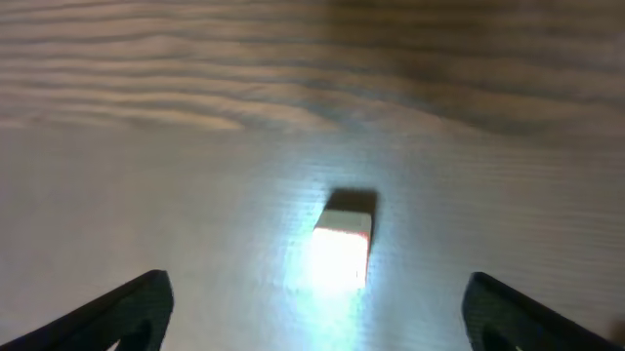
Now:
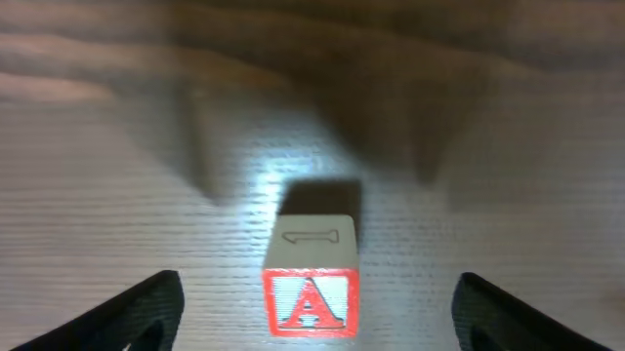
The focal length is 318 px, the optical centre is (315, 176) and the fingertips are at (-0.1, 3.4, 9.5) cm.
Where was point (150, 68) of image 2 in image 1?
[267, 115]
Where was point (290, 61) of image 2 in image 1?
[342, 117]
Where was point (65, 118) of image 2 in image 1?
[215, 138]
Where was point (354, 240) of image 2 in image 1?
[369, 231]
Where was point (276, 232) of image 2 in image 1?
[321, 221]
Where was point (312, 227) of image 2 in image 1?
[344, 220]
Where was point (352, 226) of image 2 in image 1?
[370, 222]
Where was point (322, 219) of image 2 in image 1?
[351, 215]
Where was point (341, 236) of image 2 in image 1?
[361, 221]
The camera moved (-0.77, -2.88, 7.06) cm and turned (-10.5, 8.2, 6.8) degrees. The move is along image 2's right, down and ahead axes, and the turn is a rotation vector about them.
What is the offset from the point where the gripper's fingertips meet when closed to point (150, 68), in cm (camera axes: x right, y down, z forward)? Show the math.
Same point in image 1: (267, 115)
Lens distortion: small
With the camera's turn undone = (267, 115) rotated by (10.5, -8.2, -6.8) degrees = (204, 58)
Disparity in x = 204 - 150 = 54 px
Pixels from centre = 204 - 315 = -111 px
Depth = (focal length * move right - pixels from centre * move ahead) / disparity = (318 * (-0.77) - (-111) * 7.06) / 54 = (-244.86 - (-783.66)) / 54 = 538.8 / 54 = 10.0 cm
Right of the camera = (x - centre x) * depth / focal length = (150 - 315) * 10.0 / 318 = -5.2 cm
Down from the camera = (y - centre y) * depth / focal length = (68 - 176) * 10.0 / 318 = -3.4 cm
From the fingertips = (right, down, depth) - fingertips = (-5.2, -3.4, 10.0) - (-0.1, 3.4, 9.5) = (-5.1, -6.8, 0.5) cm
Between the fingers? no
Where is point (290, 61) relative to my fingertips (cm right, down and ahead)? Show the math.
Same point in image 1: (342, 117)
Lens distortion: small
With the camera's turn undone = (342, 117) rotated by (10.5, -8.2, -6.8) degrees = (285, 54)
Disparity in y = 54 - 61 = -7 px, too small to triangulate
Estimated depth ≈ 9.8 cm
Right of the camera = (x - centre x) * depth / focal length = (290 - 315) * 9.8 / 318 = -0.8 cm
Down from the camera = (y - centre y) * depth / focal length = (61 - 176) * 9.8 / 318 = -3.5 cm
From the fingertips = (right, down, depth) - fingertips = (-0.8, -3.5, 9.8) - (-0.1, 3.4, 9.5) = (-0.7, -6.9, 0.3) cm
Between the fingers? no
